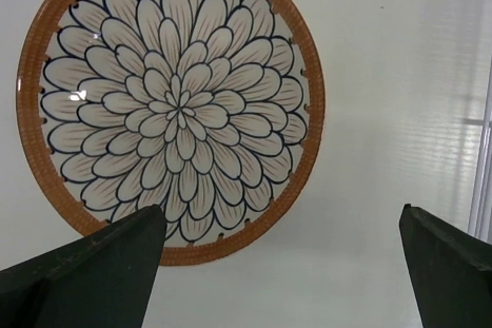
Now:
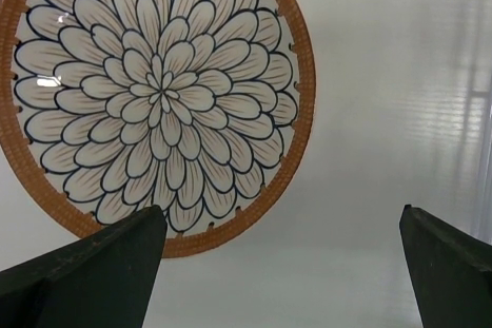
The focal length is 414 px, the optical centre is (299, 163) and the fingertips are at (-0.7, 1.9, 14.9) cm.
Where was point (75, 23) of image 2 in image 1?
[101, 43]
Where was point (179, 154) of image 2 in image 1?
[192, 168]
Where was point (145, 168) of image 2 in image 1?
[159, 180]
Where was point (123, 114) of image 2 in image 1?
[141, 128]
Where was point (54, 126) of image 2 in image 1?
[75, 137]
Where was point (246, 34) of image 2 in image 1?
[260, 59]
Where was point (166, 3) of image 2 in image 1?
[188, 28]
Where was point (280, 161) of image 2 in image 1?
[289, 177]
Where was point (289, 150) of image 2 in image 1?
[298, 166]
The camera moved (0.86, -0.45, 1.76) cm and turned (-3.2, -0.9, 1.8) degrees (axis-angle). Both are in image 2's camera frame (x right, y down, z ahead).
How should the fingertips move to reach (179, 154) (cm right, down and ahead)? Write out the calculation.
In image 1: (192, 168)
Lens distortion: small
Without the rotation = (192, 168) rotated by (3.2, 0.9, -1.8) degrees = (199, 148)
Disparity in x = 199 - 179 = 20 px
Pixels from centre = 199 - 299 = -100 px
Depth = (focal length * move right - pixels from centre * move ahead) / disparity = (414 * 0.86 - (-100) * 1.76) / 20 = (356.04 - (-176)) / 20 = 532.04 / 20 = 26.6 cm
Right of the camera = (x - centre x) * depth / focal length = (179 - 299) * 26.6 / 414 = -7.7 cm
Down from the camera = (y - centre y) * depth / focal length = (154 - 163) * 26.6 / 414 = -0.6 cm
Offset = (right, down, depth) - fingertips = (-7.7, -0.6, 26.6) - (-0.7, 1.9, 14.9) = (-7.0, -2.5, 11.7) cm
Between the fingers? no
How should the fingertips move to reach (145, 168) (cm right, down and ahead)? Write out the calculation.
In image 1: (159, 180)
Lens distortion: small
Without the rotation = (159, 180) rotated by (3.2, 0.9, -1.8) degrees = (167, 161)
Disparity in x = 167 - 145 = 22 px
Pixels from centre = 167 - 299 = -132 px
Depth = (focal length * move right - pixels from centre * move ahead) / disparity = (414 * 0.86 - (-132) * 1.76) / 22 = (356.04 - (-232.32)) / 22 = 588.36 / 22 = 26.7 cm
Right of the camera = (x - centre x) * depth / focal length = (145 - 299) * 26.7 / 414 = -9.9 cm
Down from the camera = (y - centre y) * depth / focal length = (168 - 163) * 26.7 / 414 = 0.3 cm
Offset = (right, down, depth) - fingertips = (-9.9, 0.3, 26.7) - (-0.7, 1.9, 14.9) = (-9.2, -1.6, 11.8) cm
Between the fingers? no
